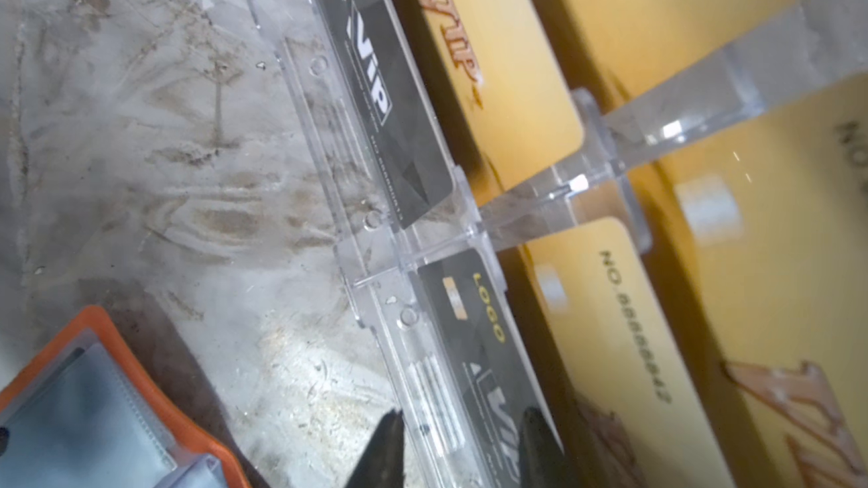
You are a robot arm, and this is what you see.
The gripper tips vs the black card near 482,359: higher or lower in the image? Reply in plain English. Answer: The gripper tips are lower in the image.
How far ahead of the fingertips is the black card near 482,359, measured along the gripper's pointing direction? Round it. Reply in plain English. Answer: Along where the gripper points, the separation between its tips and the black card near 482,359 is 2 centimeters.
